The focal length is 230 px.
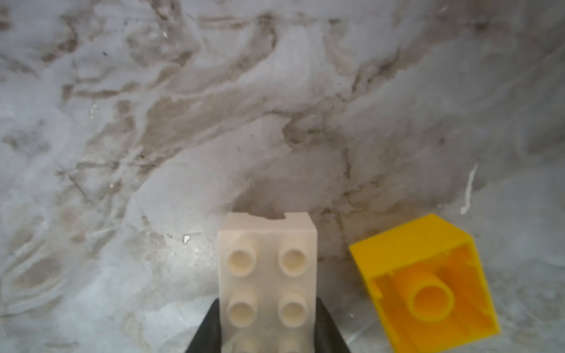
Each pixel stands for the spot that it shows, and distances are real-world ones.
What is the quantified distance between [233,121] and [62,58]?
2.66 inches

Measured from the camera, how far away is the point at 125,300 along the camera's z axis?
0.101m

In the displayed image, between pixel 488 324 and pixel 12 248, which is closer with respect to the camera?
pixel 488 324

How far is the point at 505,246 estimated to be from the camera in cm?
9.4

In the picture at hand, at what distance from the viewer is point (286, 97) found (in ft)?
0.277

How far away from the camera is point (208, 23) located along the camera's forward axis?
8.0 centimetres

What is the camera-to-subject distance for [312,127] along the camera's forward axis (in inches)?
3.39

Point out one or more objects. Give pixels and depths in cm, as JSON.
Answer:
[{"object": "yellow brick", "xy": [427, 288], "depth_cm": 7.6}, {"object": "white brick", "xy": [267, 296], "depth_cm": 7.4}]

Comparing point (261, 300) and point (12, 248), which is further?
point (12, 248)

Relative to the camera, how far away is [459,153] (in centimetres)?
8.7

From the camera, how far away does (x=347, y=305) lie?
9.9 cm

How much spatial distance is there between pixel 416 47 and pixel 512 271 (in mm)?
88

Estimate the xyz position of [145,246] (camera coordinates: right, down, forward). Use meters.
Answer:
(-0.059, 0.028, 0.096)

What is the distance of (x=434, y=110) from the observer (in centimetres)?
8.5

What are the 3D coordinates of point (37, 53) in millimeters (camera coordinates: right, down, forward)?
(-92, -43, 82)

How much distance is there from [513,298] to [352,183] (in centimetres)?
7.8

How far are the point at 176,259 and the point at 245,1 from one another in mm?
96
